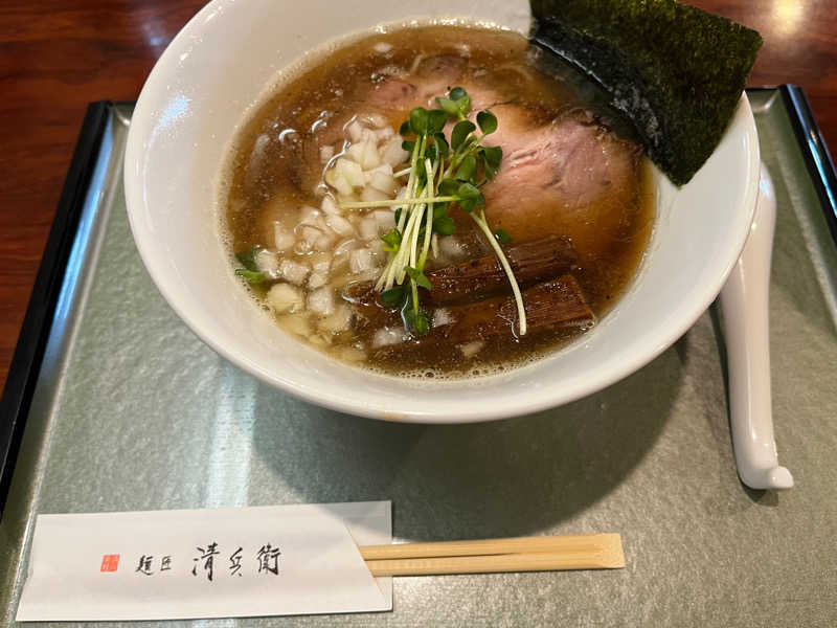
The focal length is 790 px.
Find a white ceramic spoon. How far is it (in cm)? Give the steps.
Location: (752, 350)
Edges: (755, 488), (762, 164)
Size in pixels = sqrt((762 - 755)**2 + (488 - 164)**2) = 324 px
Actual size ~ 12.6 cm
Depth = focal length * actual size / size in pixels = 790 * 12.6 / 324 = 30.7 cm
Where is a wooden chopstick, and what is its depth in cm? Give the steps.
Location: (497, 555)
Edges: (365, 559), (620, 551)
Size in pixels = sqrt((620 - 365)**2 + (559 - 551)**2) = 255 px
Actual size ~ 9.2 cm
Depth = focal length * actual size / size in pixels = 790 * 9.2 / 255 = 28.5 cm
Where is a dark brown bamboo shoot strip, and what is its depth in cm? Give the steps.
Location: (492, 271)
Edges: (349, 298), (575, 252)
Size in pixels = sqrt((575 - 349)**2 + (298 - 252)**2) = 231 px
Actual size ~ 8.7 cm
Depth = focal length * actual size / size in pixels = 790 * 8.7 / 231 = 29.8 cm
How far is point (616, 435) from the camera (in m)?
0.307
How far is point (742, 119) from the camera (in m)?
0.270
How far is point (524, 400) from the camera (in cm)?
23.1
